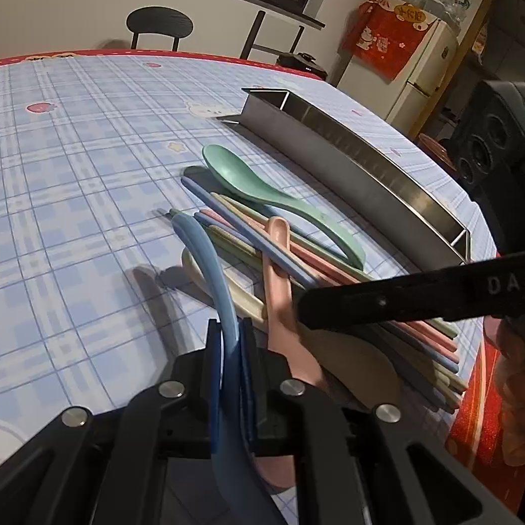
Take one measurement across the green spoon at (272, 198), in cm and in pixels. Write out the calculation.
Actual size ~ 14.0 cm
Opposite edges: (202, 152), (364, 259)
Size in pixels = sqrt((364 - 202)**2 + (259 - 152)**2) = 194 px
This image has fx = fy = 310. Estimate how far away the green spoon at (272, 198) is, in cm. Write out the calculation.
Distance = focal length * actual size / size in pixels = 310 * 14.0 / 194 = 22.4 cm
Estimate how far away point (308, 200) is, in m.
0.26
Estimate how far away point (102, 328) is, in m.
0.13
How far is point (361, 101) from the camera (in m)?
1.71
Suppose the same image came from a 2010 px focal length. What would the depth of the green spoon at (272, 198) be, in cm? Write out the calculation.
Distance = focal length * actual size / size in pixels = 2010 * 14.0 / 194 = 145.1 cm
